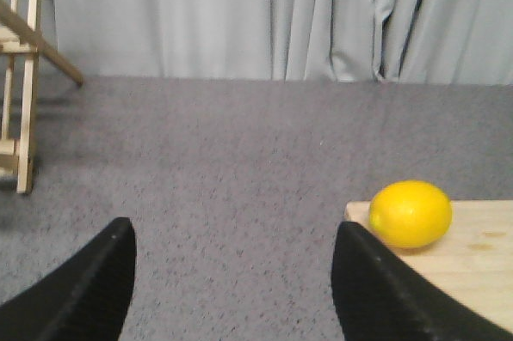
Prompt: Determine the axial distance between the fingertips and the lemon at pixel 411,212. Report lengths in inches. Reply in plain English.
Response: Projected onto the approach axis, the distance from the fingertips to the lemon at pixel 411,212 comes to 10.0 in.

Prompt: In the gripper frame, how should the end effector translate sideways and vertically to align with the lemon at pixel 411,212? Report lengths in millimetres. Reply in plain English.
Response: The alignment correction needed for the lemon at pixel 411,212 in the gripper's frame is 169 mm right and 146 mm down.

